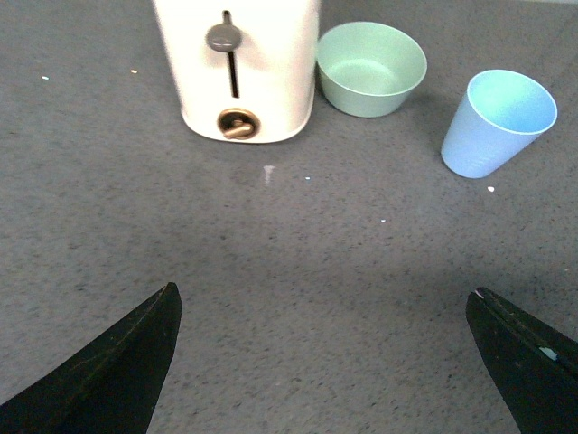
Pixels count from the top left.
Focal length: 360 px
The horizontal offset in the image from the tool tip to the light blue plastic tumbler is 0.204 metres to the right.
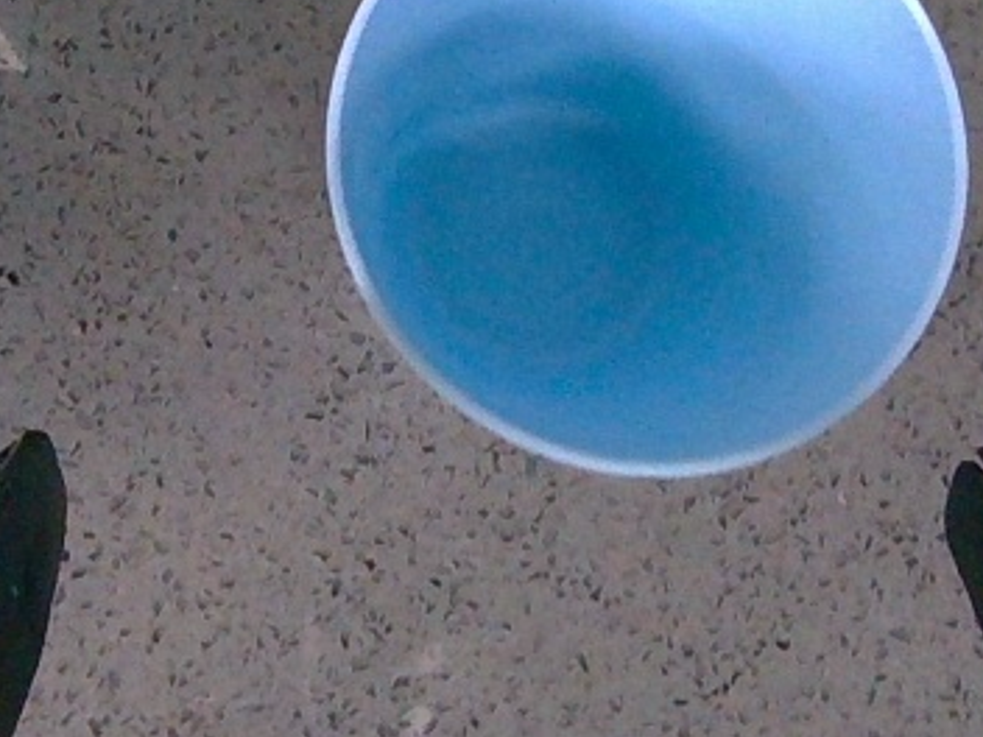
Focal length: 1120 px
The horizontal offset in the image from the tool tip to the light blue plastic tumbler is 0.040 metres to the right.
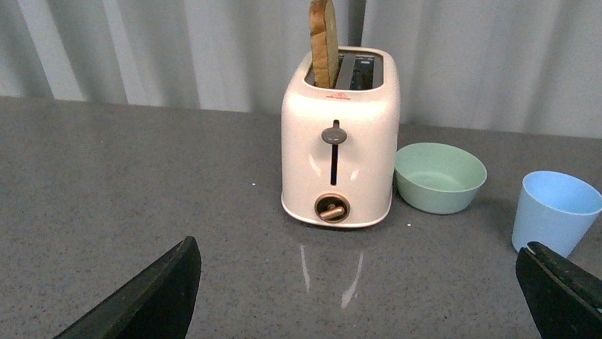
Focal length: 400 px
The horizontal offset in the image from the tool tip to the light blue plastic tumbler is 0.221 metres to the right.
